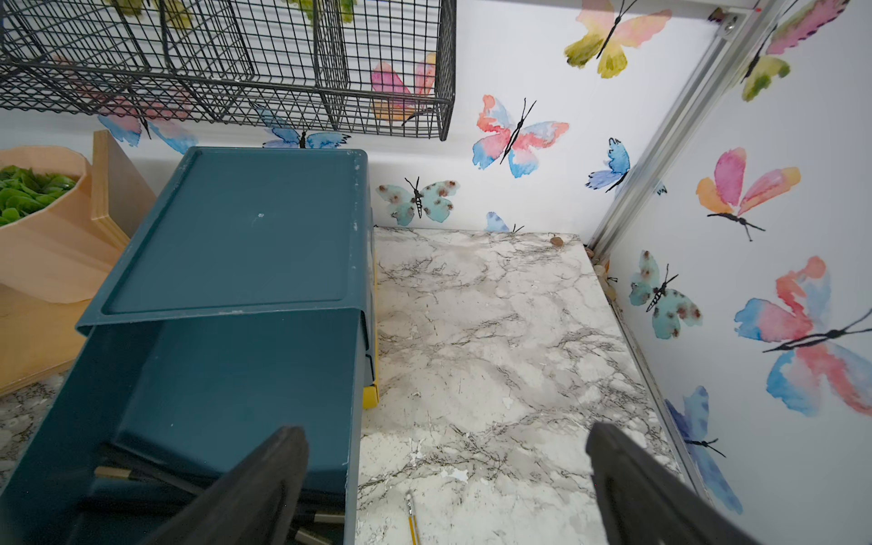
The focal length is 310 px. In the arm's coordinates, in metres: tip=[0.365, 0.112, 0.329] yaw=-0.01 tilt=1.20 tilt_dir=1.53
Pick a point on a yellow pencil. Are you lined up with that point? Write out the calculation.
Yellow pencil: pixel (413, 519)
Where the gripper would land if lowered straight down: (412, 530)
Error right in the picture ≈ 0.000 m
Error up in the picture ≈ 0.009 m
Picture right, in the arm's axes = (cos(yaw), sin(yaw)) = (cos(-0.01), sin(-0.01)) = (1.000, -0.010)
Picture up, in the arm's axes = (-sin(yaw), cos(yaw)) = (0.010, 1.000)
Move = error right × picture right + error up × picture up = 0.000 × (1.000, -0.010) + 0.009 × (0.010, 1.000) = (0.000, 0.009) m
New position = tip + move = (0.365, 0.112) + (0.000, 0.009) = (0.365, 0.121) m
Length of the move = √(0.000² + 0.009²) = 0.009 m
Lined up (within 0.02 m)? 0.009 < 0.02, so yes
